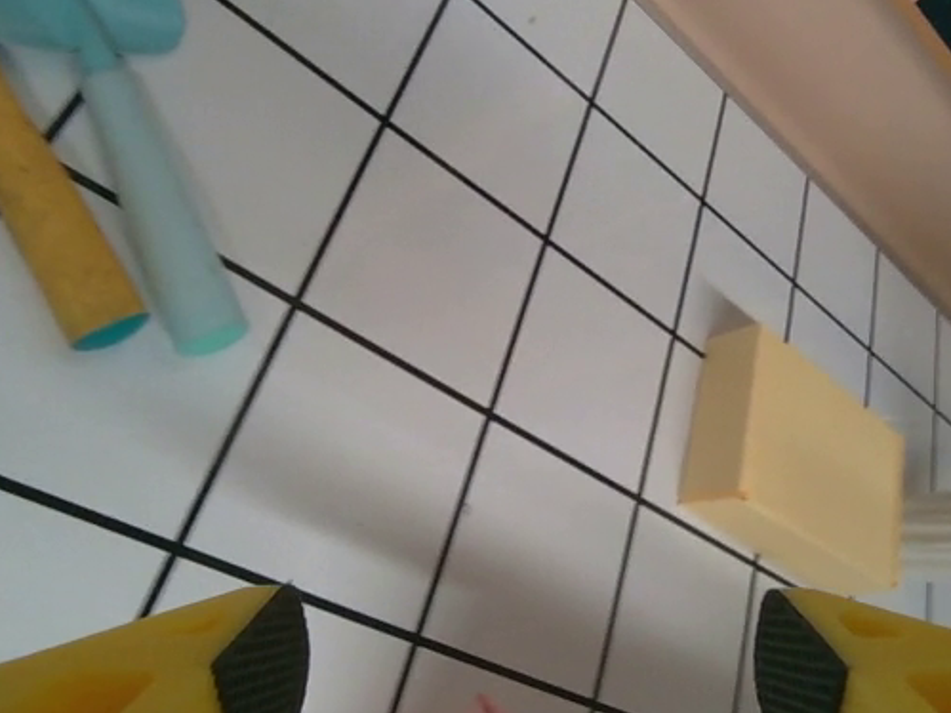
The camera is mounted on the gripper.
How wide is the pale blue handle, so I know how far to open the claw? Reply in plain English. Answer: The width of the pale blue handle is 0.8 inches.
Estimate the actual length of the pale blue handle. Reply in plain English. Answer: At full length, the pale blue handle measures close to 4.1 inches.
